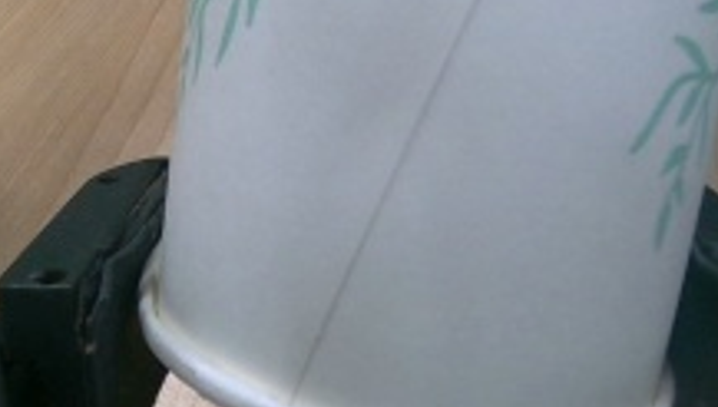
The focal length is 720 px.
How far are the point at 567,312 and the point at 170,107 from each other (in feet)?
0.671

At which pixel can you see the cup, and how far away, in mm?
(438, 157), 46 mm

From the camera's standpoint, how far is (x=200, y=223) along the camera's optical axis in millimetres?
53

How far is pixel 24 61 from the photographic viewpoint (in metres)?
0.244

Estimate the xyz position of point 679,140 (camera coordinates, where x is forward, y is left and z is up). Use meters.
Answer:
(0.050, -0.022, 0.004)

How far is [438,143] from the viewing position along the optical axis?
46mm

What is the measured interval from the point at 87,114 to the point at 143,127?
0.020 m

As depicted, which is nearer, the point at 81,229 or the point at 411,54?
the point at 411,54

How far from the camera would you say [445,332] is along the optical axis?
0.155 feet

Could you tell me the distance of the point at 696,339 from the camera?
0.214ft

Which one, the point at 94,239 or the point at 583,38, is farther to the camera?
the point at 94,239

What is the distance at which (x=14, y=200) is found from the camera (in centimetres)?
20.3

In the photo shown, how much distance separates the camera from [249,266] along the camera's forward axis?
5.0 cm

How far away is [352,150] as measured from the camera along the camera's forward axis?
4.7cm

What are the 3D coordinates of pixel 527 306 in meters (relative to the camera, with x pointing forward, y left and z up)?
(0.048, -0.011, -0.007)

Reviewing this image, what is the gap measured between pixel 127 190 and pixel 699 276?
5.7 cm
